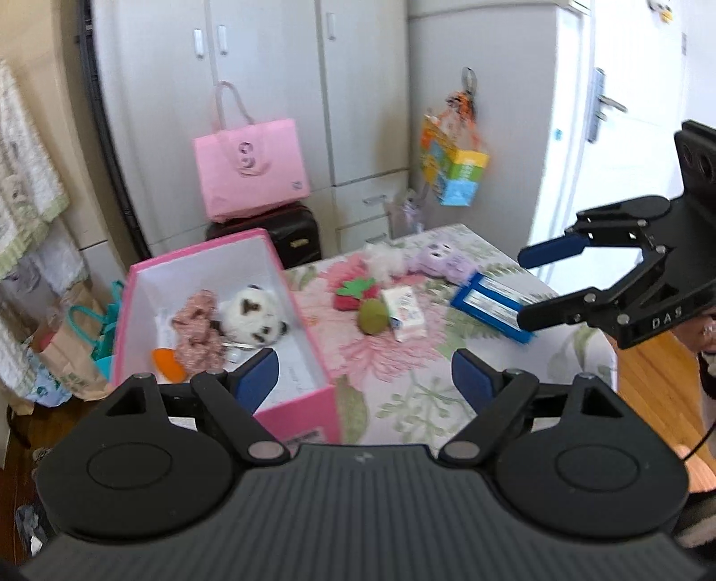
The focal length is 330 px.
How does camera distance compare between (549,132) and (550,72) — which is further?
(549,132)

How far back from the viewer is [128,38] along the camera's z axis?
58.4cm

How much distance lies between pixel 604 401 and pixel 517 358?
0.355 meters

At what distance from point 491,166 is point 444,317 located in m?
0.653

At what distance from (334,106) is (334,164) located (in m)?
0.215

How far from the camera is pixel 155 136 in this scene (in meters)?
0.800

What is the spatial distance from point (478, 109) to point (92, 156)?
1.304 metres

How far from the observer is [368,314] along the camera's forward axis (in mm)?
422

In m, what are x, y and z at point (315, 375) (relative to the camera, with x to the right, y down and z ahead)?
(-0.048, 0.106, 0.339)

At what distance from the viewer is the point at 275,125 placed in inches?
35.78

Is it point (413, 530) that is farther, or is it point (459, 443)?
point (459, 443)

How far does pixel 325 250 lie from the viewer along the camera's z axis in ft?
4.445

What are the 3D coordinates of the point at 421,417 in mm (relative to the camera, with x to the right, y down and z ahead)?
(66, 154, 334)

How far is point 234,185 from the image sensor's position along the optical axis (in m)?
0.897

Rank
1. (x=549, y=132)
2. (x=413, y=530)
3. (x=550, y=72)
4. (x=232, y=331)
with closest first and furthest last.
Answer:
1. (x=413, y=530)
2. (x=232, y=331)
3. (x=550, y=72)
4. (x=549, y=132)

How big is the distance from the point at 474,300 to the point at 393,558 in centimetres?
44.9

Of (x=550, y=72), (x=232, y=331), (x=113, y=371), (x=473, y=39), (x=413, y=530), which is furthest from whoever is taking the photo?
(x=473, y=39)

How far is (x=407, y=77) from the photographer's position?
3.629ft

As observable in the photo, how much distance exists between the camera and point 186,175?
36.19 inches

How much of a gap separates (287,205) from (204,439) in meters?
1.043

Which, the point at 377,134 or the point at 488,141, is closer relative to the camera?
the point at 488,141

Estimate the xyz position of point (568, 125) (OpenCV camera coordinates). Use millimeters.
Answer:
(531, -383, 671)

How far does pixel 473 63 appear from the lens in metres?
0.819
